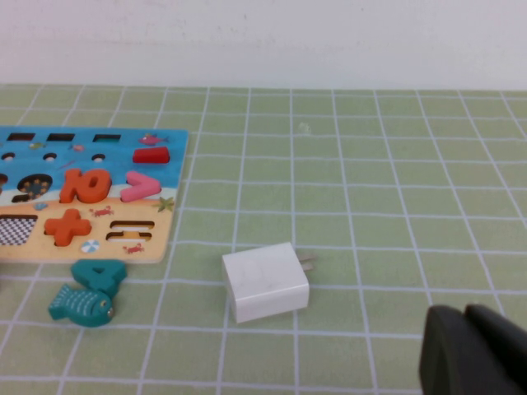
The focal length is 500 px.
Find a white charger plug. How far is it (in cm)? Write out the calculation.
Position in the image: (266, 282)
Opposite edges: (228, 289), (304, 272)
Size in the image = sqrt((304 - 228)**2 + (289 - 272)**2) = 78 px
Real size ~ 5.4 cm
Depth = focal length * real size / size in the image = 500 * 5.4 / 78 = 34.6 cm
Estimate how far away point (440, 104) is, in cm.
57.3
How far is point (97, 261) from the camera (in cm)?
37.7
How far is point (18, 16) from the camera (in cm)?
54.3
